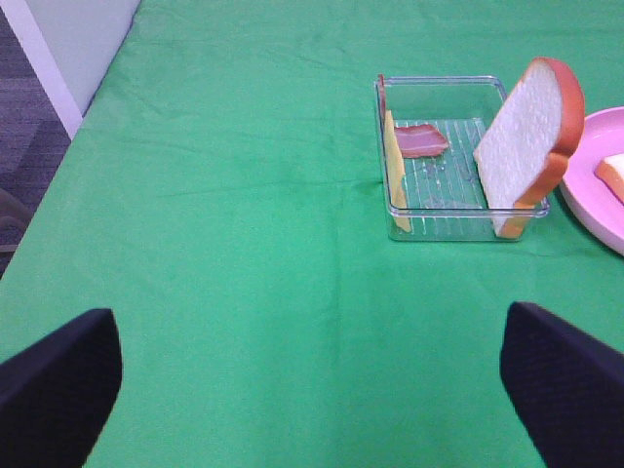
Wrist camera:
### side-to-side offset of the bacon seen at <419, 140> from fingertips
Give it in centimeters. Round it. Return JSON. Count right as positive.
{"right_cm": 12}

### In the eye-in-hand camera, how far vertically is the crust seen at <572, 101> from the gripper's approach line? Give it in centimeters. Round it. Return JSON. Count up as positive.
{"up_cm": 2}

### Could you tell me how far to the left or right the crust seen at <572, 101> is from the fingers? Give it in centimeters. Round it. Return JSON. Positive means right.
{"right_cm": 20}

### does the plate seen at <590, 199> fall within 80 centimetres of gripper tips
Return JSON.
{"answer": true}

